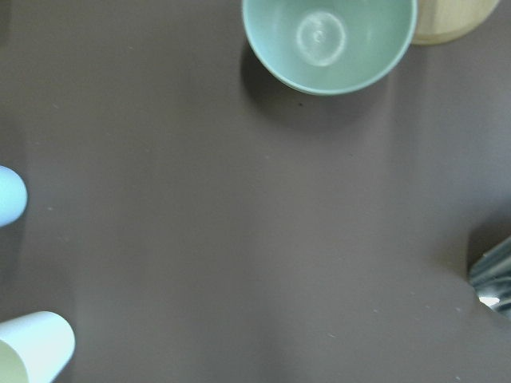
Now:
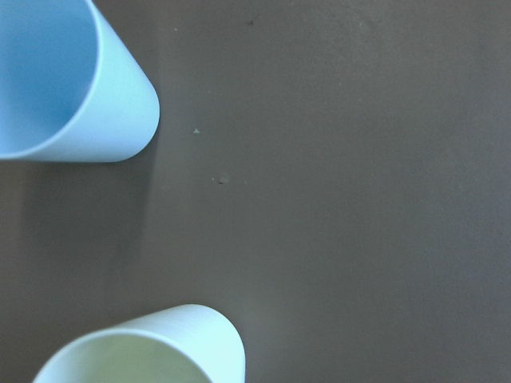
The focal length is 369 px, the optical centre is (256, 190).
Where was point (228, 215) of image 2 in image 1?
[68, 259]
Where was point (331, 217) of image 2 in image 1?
[126, 262]
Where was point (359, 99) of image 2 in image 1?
[144, 194]
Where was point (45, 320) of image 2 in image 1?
out of view
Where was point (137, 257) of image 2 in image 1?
[15, 282]
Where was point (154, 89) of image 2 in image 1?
[22, 182]
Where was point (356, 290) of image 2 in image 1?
[138, 303]
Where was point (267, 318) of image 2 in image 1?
[89, 318]
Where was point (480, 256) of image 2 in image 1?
[204, 286]
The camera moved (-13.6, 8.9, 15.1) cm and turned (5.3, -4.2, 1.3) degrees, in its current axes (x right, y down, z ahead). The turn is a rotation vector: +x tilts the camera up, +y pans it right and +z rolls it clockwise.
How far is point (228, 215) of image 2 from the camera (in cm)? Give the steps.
Same point in image 1: (68, 259)
Lens distortion: small
With the camera's turn undone = (68, 259) rotated by (-5.3, 4.2, -1.3) degrees = (99, 296)
Parallax in x = 99 − 228 = -129 px
Pixels from centre = 99 − 256 = -157 px
Depth = (focal length × move right − pixels from centre × move ahead) ÷ parallax = (369 × (-13.6) − (-157) × 15.1) ÷ (-129) = (-5018.4 − (-2370.7)) ÷ (-129) = -2647.7 ÷ (-129) = 20.5 cm
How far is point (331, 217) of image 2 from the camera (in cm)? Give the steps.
Same point in image 1: (126, 262)
Lens distortion: small
With the camera's turn undone = (126, 262) rotated by (-5.3, 4.2, -1.3) degrees = (155, 299)
Parallax in x = 155 − 331 = -176 px
Pixels from centre = 155 − 256 = -101 px
Depth = (focal length × move right − pixels from centre × move ahead) ÷ parallax = (369 × (-13.6) − (-101) × 15.1) ÷ (-176) = (-5018.4 − (-1525.1)) ÷ (-176) = -3493.3 ÷ (-176) = 19.8 cm
